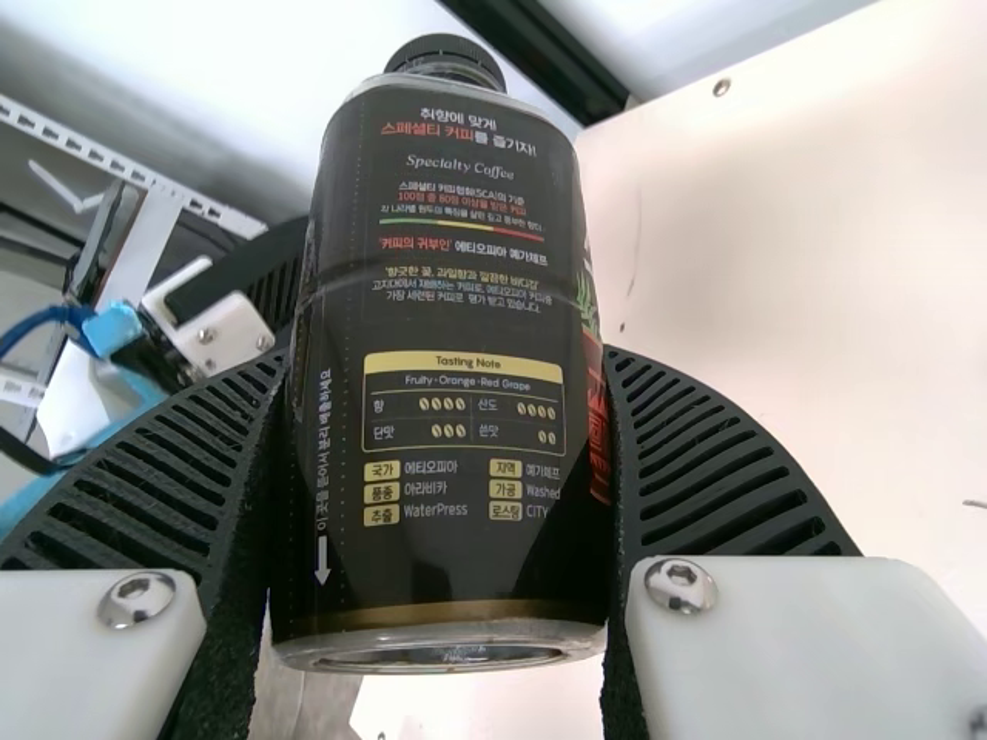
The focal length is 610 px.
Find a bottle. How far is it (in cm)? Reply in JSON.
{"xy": [443, 546], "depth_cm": 8.3}
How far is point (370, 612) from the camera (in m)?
0.080
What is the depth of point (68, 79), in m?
0.959
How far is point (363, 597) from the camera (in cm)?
8.1
